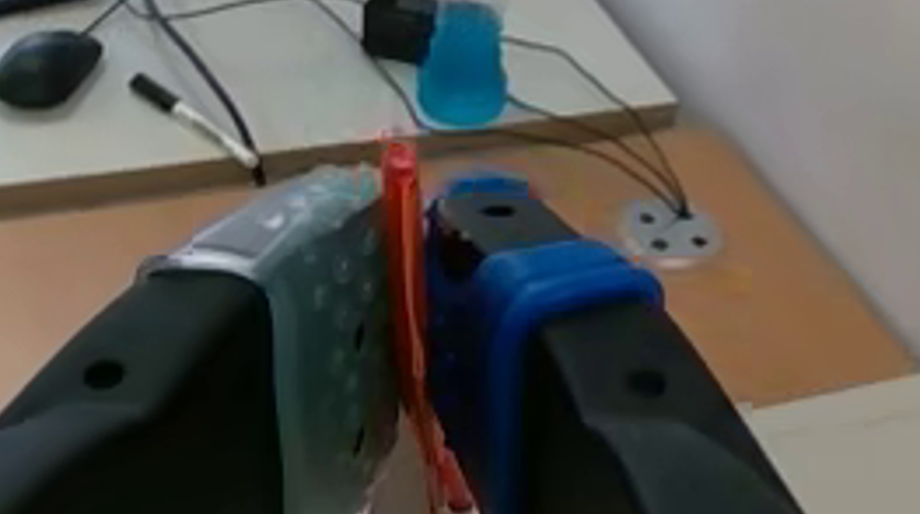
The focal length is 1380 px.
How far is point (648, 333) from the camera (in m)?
0.098
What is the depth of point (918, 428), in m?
0.548
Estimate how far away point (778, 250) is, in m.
0.995
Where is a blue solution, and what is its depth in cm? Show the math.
Location: (463, 75)
Endpoints: (461, 1), (461, 127)
Size in the image = 127 - 1 = 126 px
Real size ≈ 9.6 cm
Distance = focal length · real size / size in the image = 1380 · 9.6 / 126 = 105.1 cm
